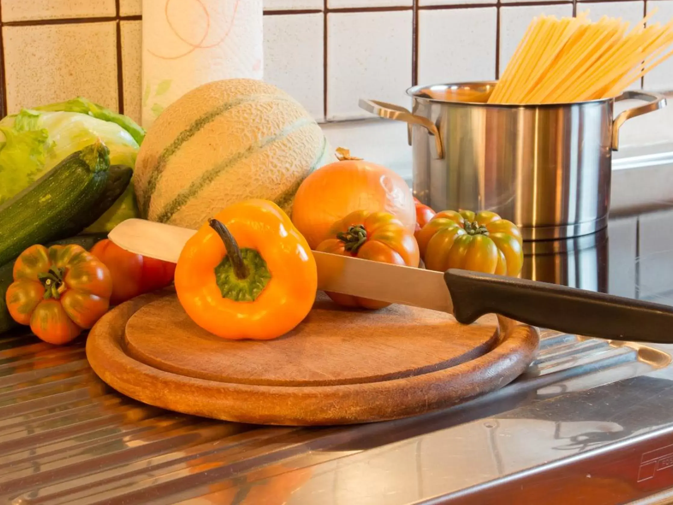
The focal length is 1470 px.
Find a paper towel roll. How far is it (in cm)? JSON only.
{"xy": [199, 11], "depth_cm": 119.1}
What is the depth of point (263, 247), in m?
0.930
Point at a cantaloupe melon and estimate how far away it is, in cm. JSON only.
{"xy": [226, 151], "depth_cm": 105.7}
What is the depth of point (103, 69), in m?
1.246
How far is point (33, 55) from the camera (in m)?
1.212
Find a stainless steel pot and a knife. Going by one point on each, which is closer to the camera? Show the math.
Stainless steel pot: at (514, 154), depth ≈ 117.6 cm
Knife: at (456, 291), depth ≈ 92.8 cm
Comparison: 92.8 < 117.6
Closer to the camera: knife
